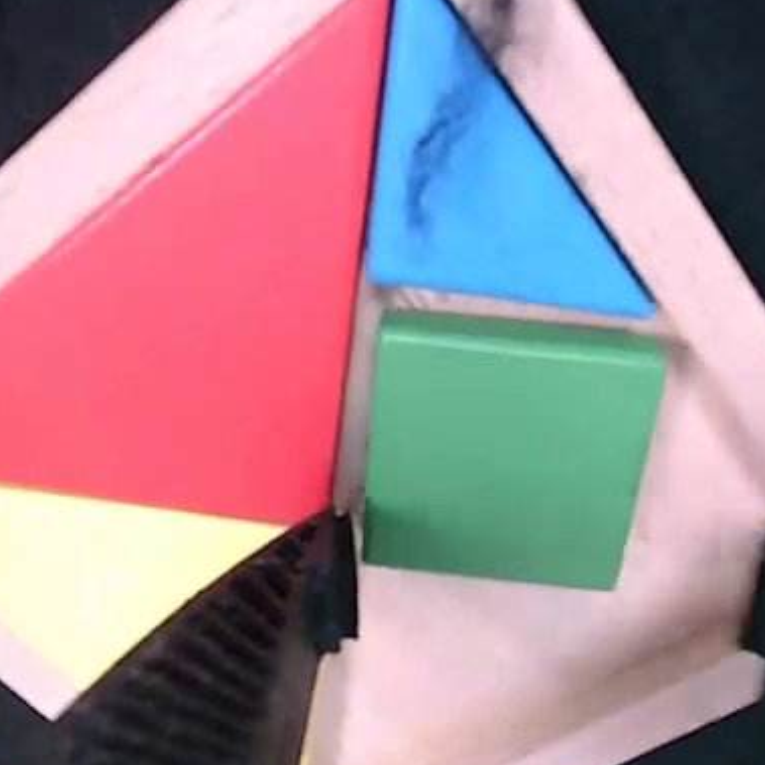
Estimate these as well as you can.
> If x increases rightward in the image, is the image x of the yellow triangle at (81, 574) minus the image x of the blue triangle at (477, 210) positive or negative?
negative
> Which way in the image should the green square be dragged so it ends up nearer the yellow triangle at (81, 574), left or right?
left
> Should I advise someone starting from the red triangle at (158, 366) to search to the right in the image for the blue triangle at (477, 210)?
yes
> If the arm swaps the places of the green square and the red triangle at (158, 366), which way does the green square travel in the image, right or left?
left
